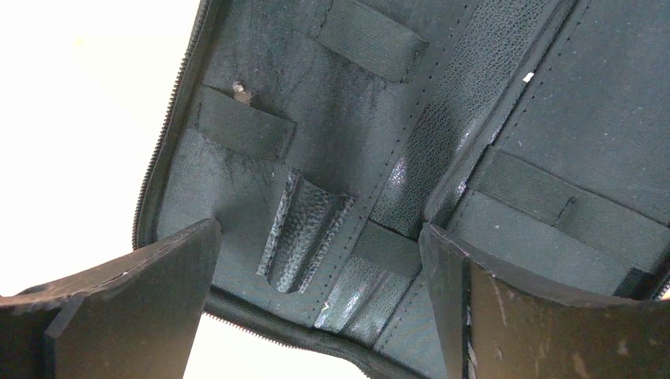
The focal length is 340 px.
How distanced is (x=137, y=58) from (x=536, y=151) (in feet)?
0.538

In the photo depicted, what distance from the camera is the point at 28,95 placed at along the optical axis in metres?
0.141

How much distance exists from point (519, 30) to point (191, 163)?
0.137 meters

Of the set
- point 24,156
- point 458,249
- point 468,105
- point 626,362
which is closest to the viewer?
point 626,362

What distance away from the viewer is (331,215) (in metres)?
0.142

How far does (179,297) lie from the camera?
0.365ft

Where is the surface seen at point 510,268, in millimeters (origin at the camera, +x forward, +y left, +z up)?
(90, -48, -22)

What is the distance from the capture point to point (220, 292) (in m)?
0.160

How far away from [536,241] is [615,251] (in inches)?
1.36

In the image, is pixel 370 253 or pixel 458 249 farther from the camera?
pixel 370 253

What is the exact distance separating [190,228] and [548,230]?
14.8 centimetres

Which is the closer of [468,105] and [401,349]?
[468,105]

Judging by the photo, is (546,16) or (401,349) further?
(401,349)

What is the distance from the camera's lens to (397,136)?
0.133 metres

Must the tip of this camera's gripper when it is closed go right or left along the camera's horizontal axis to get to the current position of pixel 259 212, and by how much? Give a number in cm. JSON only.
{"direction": "left", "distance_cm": 2.5}

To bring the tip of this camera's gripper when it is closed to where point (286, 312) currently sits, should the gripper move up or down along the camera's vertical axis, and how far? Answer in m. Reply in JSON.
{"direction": "down", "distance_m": 0.041}

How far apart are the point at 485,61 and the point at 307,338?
0.461 ft

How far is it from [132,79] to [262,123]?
5.8 centimetres

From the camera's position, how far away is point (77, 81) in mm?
139

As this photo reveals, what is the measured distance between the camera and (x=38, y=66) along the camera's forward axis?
0.450ft

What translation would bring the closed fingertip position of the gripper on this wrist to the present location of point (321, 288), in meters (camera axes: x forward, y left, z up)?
(0.005, -0.001, -0.028)

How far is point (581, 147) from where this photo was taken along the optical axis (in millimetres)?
134

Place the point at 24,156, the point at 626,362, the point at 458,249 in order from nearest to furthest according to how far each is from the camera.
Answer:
the point at 626,362, the point at 458,249, the point at 24,156

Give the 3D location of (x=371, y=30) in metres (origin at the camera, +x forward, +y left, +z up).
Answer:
(0.121, -0.014, 0.057)

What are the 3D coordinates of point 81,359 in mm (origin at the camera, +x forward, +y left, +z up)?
(69, 52, -36)

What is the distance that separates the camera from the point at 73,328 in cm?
6.7

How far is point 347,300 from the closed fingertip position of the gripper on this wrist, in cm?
3.7
